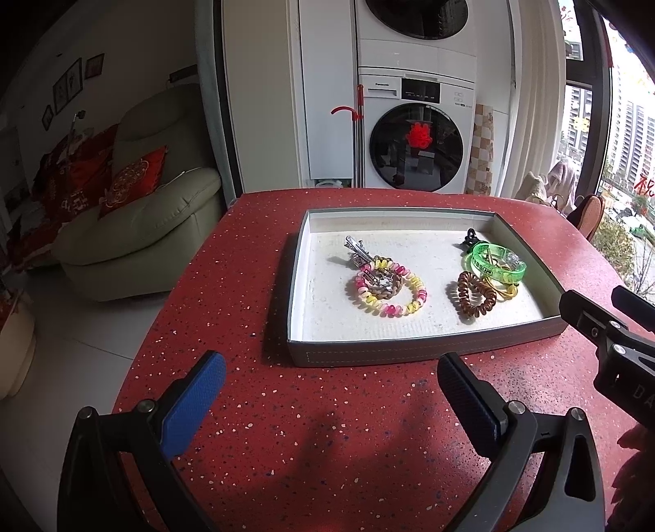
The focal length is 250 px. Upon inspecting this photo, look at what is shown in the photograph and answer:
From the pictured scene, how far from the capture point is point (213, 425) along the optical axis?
15.7 cm

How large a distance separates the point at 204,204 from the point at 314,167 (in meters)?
0.63

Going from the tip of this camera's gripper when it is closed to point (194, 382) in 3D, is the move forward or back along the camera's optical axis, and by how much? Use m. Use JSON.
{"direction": "back", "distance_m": 0.055}

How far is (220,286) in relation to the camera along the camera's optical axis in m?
0.28

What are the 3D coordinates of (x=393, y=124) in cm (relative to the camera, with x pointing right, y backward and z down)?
(30.5, -102.2, -74.9)

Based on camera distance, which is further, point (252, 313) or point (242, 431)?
point (252, 313)

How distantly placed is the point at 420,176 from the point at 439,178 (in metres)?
0.11

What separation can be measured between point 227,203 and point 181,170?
35.4 cm

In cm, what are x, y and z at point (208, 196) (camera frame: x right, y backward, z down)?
(-48.8, -89.1, -33.4)

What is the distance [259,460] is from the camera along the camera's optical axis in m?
0.14

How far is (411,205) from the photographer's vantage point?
1.367ft

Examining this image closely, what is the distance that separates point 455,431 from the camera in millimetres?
144

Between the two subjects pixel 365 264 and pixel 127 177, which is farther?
pixel 127 177

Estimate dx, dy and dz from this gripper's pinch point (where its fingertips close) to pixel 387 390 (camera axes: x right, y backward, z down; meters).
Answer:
(0.044, -0.047, 0.050)

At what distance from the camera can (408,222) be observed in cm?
33.8

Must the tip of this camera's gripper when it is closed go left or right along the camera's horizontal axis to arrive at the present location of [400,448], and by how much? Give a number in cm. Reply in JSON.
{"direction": "right", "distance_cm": 4.9}

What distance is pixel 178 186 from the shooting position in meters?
0.78

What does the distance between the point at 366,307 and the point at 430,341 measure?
8.1cm

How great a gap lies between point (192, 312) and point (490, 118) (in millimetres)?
1560

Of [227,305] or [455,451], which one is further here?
[227,305]

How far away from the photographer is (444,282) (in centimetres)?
25.8

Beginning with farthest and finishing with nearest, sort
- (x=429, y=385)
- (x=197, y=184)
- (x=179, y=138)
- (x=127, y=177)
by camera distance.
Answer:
(x=179, y=138), (x=127, y=177), (x=197, y=184), (x=429, y=385)

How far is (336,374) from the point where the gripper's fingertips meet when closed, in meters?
0.07

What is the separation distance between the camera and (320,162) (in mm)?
1221

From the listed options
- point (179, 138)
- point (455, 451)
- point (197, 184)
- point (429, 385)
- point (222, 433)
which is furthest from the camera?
point (179, 138)

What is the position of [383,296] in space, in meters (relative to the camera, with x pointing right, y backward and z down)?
(0.052, -0.243, 0.016)

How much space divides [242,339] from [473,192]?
4.931 feet
